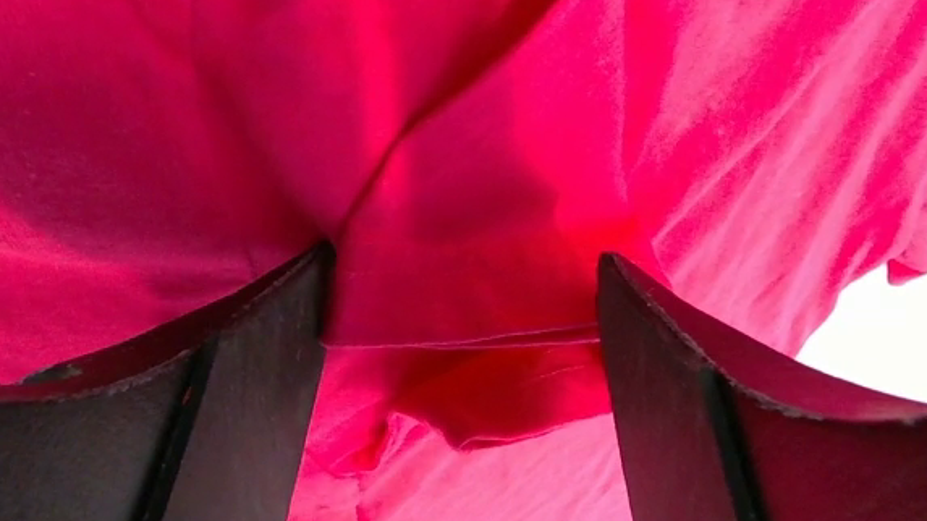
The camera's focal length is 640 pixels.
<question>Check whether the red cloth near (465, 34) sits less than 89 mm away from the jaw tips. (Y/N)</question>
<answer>Y</answer>
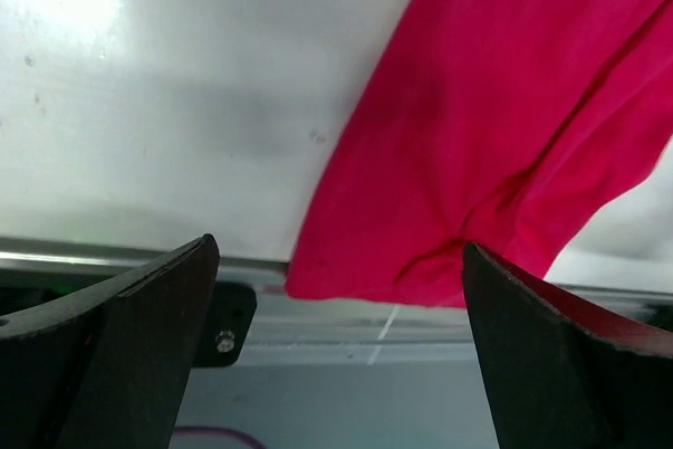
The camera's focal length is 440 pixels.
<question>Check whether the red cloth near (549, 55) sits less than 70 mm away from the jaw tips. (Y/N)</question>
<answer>N</answer>
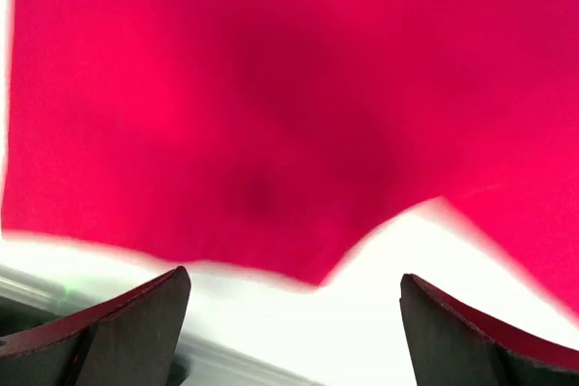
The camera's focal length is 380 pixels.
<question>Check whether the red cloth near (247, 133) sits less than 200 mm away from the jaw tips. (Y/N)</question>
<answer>Y</answer>
